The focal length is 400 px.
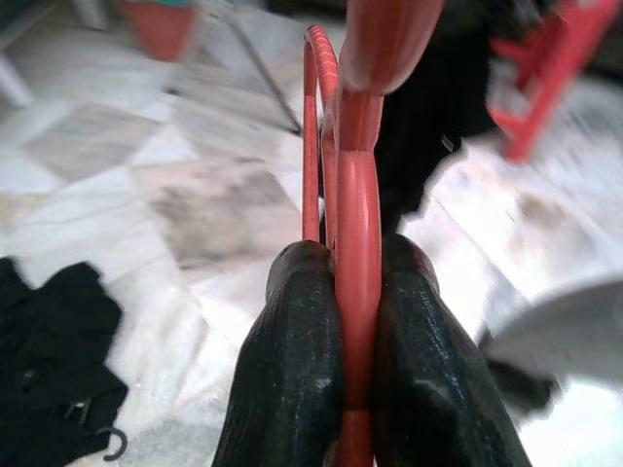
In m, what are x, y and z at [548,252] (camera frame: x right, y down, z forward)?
(0.572, 0.051, 0.950)

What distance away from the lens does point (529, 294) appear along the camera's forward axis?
0.89 metres

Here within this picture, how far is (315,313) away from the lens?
0.205ft

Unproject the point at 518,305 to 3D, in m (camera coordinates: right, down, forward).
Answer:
(0.463, 0.169, 0.884)

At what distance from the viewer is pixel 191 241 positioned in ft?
2.97

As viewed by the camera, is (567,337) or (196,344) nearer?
(567,337)

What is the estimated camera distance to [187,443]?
694 millimetres

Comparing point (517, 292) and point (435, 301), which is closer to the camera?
point (435, 301)

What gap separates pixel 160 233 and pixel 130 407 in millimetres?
373

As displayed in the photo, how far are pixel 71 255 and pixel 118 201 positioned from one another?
0.16 meters

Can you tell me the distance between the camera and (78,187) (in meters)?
0.97

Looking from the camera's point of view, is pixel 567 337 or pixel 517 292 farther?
pixel 517 292

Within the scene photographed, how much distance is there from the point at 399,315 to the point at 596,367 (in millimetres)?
391

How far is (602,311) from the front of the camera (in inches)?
12.93

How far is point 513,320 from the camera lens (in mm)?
443

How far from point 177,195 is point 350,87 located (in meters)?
0.97

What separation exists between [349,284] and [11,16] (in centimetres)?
120.3

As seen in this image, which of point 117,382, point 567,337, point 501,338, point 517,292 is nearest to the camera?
point 567,337

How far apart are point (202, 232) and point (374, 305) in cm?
89.4

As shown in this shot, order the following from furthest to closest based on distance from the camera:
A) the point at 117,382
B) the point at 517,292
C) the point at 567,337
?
the point at 517,292 → the point at 117,382 → the point at 567,337

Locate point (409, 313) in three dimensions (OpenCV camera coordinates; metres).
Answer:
(0.015, 0.013, 0.061)

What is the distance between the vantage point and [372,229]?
7.1 cm

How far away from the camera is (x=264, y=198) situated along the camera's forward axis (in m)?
0.97
